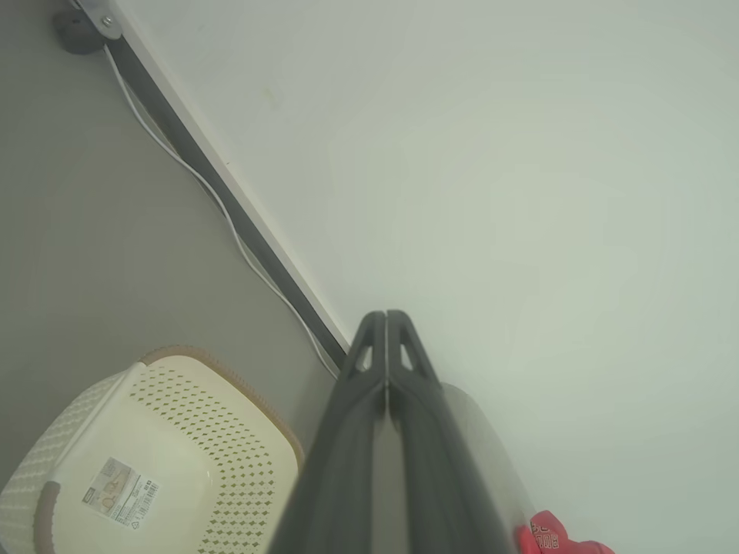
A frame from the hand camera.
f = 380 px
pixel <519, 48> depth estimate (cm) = 51.4
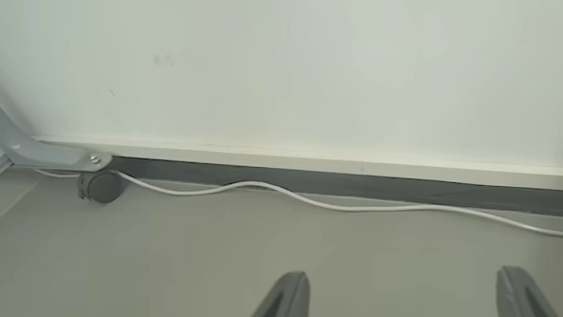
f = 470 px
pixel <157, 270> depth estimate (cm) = 72.1
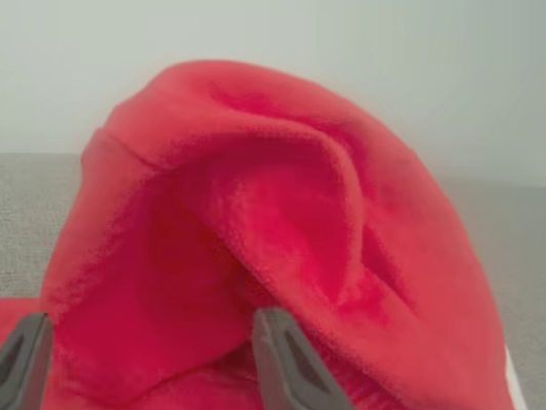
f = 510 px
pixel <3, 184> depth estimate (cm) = 29.7
